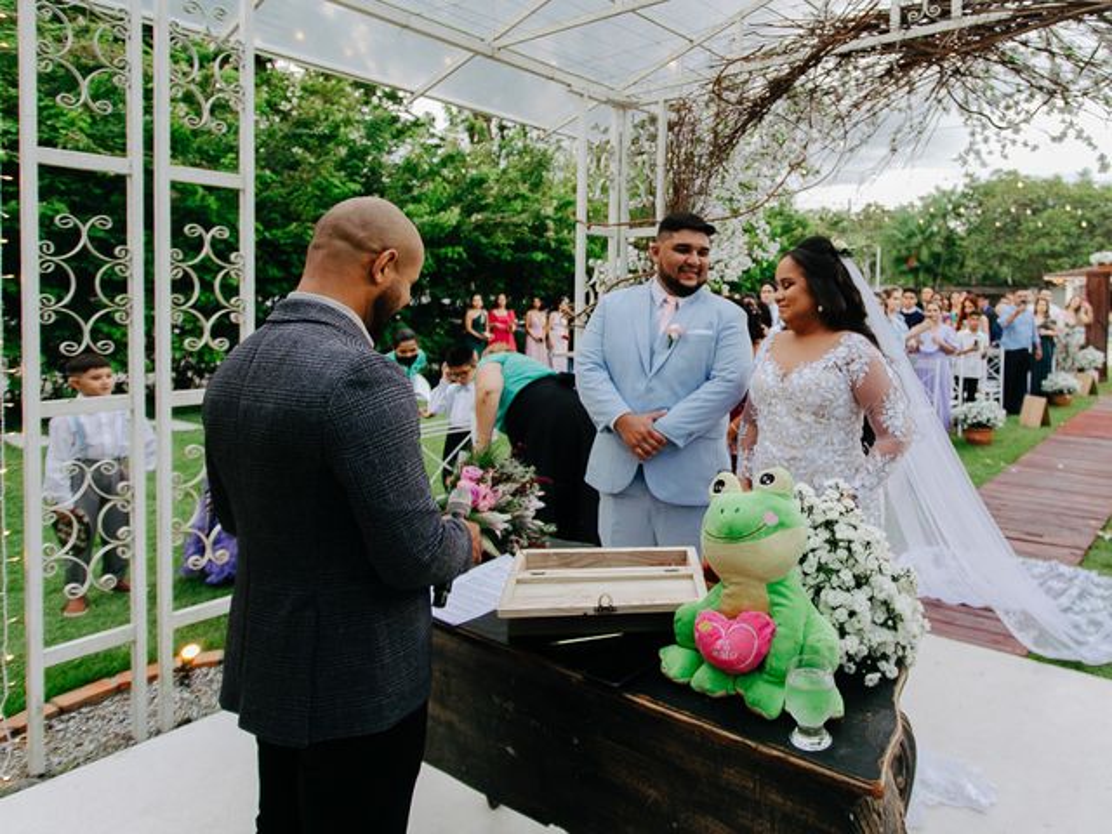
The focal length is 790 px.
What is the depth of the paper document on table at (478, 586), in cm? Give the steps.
Edge pixels: (432, 609), (512, 571)
True span: about 25.3 cm
Apparent span = sqrt((512 - 432)^2 + (609 - 571)^2) = 89 px
Distance from the camera = focal length * true span / apparent span = 790 * 25.3 / 89 = 224.6 cm
